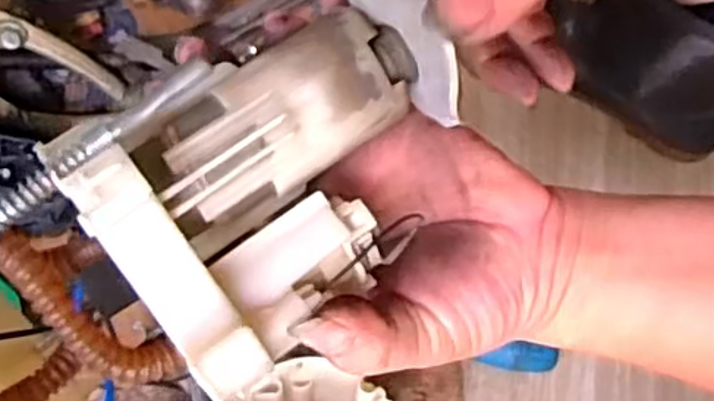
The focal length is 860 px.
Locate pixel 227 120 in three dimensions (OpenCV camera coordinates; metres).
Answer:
(-0.039, -0.024, 0.257)

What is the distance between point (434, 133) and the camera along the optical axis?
12.23 inches

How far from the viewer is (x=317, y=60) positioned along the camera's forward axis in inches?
10.41

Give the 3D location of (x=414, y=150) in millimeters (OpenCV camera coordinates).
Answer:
(20, -18, 308)

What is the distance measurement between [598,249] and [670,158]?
0.436 meters

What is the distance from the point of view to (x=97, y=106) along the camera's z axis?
69.2 cm

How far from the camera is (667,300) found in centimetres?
29.5

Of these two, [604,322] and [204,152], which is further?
[604,322]

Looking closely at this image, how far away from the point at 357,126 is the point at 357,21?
0.109 feet

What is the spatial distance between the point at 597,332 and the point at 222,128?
0.149m

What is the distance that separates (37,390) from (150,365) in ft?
0.129

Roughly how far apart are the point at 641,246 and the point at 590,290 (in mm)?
23

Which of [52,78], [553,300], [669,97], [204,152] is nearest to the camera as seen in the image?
[204,152]

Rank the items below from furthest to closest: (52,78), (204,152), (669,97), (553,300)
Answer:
(52,78) → (669,97) → (553,300) → (204,152)

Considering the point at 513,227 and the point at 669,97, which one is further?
the point at 669,97

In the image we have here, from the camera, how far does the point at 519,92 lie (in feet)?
1.066

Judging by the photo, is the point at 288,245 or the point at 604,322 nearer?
the point at 288,245

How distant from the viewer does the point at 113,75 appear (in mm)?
662

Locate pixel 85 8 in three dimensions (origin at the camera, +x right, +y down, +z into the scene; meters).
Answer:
(-0.233, -0.165, 0.742)

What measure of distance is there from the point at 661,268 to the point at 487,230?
0.060 m

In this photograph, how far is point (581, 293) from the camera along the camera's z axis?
0.301 m

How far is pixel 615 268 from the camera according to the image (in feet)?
0.984

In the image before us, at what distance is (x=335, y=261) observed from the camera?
0.872 ft
